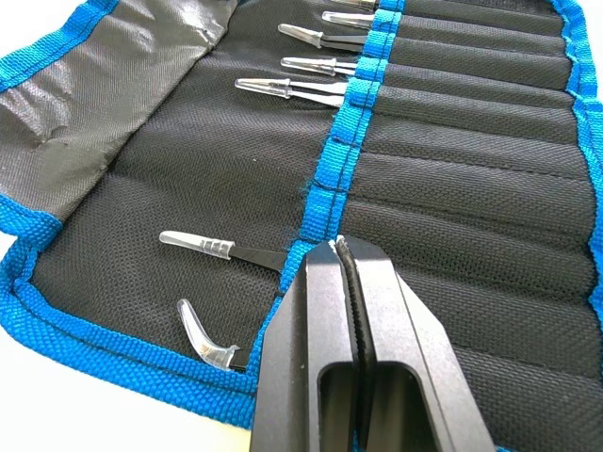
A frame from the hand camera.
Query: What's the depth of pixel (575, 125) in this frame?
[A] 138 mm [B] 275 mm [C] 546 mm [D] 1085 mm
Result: [A] 138 mm
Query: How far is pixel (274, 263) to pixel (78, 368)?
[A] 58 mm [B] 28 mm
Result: [A] 58 mm
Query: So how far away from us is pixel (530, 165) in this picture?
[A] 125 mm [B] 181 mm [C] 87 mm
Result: [A] 125 mm
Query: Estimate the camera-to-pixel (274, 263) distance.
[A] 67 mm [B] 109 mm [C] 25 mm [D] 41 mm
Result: [B] 109 mm
